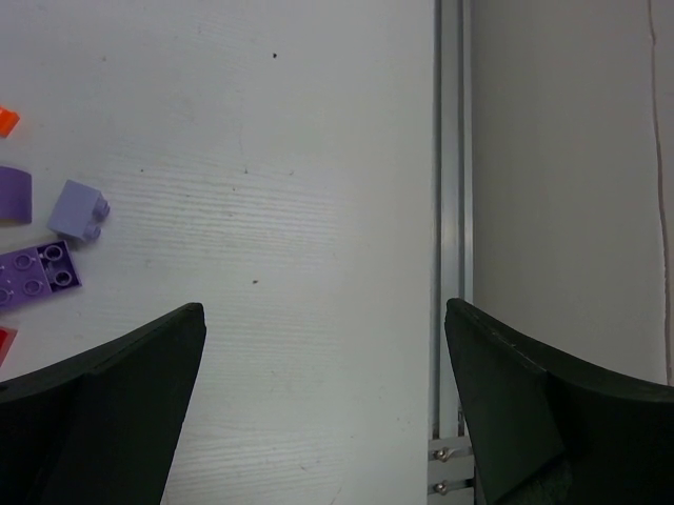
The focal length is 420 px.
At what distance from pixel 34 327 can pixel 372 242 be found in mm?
252

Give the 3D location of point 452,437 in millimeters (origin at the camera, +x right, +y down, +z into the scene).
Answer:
(108, 174, 395)

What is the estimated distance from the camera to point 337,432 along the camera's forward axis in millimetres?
335

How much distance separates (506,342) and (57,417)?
0.093 meters

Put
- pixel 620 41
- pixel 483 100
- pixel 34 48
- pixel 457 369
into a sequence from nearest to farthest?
pixel 457 369 < pixel 34 48 < pixel 620 41 < pixel 483 100

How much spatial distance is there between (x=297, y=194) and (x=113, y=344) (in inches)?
9.85

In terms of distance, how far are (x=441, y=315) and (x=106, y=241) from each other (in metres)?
0.288

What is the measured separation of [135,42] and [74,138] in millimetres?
85

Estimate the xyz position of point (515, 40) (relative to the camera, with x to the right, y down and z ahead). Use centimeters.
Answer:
(18.5, -22.6, 43.3)

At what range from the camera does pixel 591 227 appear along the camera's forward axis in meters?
0.342

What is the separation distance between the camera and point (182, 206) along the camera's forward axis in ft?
0.992

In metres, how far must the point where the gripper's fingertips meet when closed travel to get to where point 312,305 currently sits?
0.190

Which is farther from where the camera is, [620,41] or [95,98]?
[620,41]

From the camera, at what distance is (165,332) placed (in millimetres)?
116

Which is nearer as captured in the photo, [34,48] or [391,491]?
[34,48]

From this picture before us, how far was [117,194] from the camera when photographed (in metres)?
0.285

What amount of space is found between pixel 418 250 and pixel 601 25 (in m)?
0.246

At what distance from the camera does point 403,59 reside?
40.2cm

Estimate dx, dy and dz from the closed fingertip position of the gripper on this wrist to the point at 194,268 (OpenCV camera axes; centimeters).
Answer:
(-10.0, -0.9, 15.3)

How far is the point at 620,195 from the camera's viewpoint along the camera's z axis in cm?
32.3

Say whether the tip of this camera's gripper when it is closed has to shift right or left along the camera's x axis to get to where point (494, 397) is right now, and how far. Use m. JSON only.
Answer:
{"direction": "right", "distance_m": 0.043}

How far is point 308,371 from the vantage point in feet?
1.081

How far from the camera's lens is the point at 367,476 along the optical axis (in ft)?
1.120

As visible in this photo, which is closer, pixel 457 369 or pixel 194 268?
pixel 457 369

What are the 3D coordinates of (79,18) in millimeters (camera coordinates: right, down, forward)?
(-181, -165, 287)

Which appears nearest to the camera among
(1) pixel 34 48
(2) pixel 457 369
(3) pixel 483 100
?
(2) pixel 457 369

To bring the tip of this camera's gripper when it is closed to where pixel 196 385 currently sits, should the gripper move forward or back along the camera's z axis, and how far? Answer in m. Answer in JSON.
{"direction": "forward", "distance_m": 0.145}
